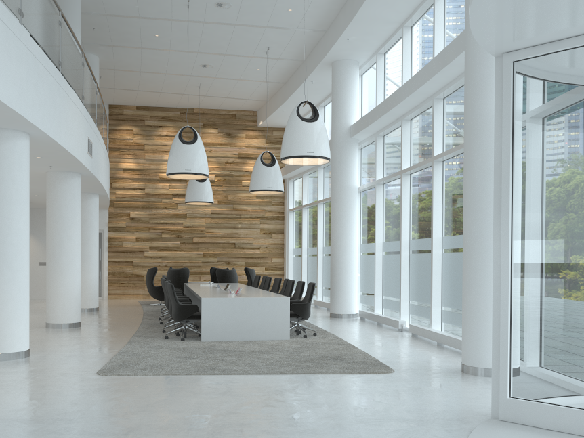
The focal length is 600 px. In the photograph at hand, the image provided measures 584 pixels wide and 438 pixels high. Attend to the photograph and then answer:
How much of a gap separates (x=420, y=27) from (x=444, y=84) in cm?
229

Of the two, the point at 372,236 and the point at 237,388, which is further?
the point at 372,236

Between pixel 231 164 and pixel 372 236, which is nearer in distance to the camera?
pixel 372 236

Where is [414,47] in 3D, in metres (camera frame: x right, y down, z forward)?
(2.41, -3.37, 12.30)

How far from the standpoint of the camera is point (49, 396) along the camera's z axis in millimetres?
5752

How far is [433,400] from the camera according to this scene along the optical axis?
5797 millimetres

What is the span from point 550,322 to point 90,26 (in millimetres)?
12457

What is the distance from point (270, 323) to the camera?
33.0 ft

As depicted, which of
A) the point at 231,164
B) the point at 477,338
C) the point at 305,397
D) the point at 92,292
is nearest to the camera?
the point at 305,397

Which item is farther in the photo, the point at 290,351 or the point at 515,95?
the point at 290,351

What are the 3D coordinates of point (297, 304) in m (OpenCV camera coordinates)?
(0.10, 1.50, 10.38)

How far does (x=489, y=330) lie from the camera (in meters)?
7.08

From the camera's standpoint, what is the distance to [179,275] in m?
16.6

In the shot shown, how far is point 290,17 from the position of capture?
1357 cm

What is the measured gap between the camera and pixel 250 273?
18178 mm

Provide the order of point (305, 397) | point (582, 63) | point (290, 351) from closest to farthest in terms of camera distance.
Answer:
point (582, 63)
point (305, 397)
point (290, 351)

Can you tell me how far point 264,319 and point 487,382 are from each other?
4.26 metres

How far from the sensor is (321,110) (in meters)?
18.6

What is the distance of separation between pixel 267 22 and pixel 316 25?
1.13 metres

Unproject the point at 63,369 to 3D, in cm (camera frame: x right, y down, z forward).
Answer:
(-281, 185, 717)

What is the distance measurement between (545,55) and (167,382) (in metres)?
4.86

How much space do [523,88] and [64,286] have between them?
9395 millimetres

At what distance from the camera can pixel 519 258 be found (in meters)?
5.08
